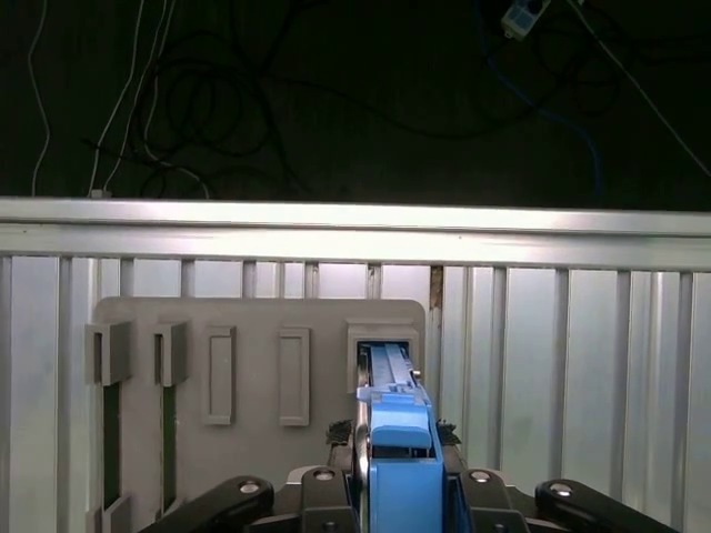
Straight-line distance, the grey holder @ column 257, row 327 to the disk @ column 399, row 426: 7 inches.
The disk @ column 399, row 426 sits 5 inches from the camera.
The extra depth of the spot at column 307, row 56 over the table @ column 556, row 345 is 32 inches.
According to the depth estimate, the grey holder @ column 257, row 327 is 11 inches from the camera.
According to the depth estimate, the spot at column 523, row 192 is 44 inches from the camera.
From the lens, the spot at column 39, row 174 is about 44 inches away.
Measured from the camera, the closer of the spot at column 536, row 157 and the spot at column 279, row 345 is the spot at column 279, row 345.
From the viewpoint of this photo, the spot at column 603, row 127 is 43 inches away.
